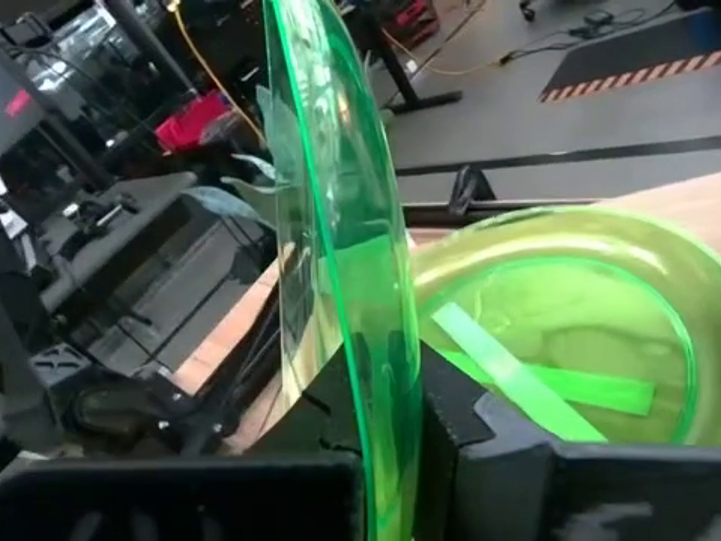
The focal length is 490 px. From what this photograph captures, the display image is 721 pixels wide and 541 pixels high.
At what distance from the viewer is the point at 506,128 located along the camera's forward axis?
2.532m

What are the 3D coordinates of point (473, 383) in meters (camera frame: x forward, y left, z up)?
(0.080, -0.018, -0.018)

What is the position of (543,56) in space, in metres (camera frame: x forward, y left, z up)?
(2.930, -1.076, 1.267)

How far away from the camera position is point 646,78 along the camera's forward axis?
2.203 meters

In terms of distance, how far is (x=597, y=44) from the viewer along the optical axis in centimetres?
268.5

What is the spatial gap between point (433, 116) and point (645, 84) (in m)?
1.243

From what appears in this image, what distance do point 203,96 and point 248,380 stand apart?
219.4 cm

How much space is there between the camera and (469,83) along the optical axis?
125.84 inches

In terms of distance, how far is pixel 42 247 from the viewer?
0.915 m

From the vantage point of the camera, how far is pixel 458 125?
9.370 feet

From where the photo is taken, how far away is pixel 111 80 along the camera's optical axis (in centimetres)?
298.7

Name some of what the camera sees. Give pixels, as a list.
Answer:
- green plate (349,286)

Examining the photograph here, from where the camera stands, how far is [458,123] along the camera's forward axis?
9.424 feet

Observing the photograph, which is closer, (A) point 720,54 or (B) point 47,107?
(B) point 47,107

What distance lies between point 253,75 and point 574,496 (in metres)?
2.351

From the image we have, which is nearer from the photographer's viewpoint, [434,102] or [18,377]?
[18,377]

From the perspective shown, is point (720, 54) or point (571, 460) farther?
point (720, 54)

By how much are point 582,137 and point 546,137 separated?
0.597ft
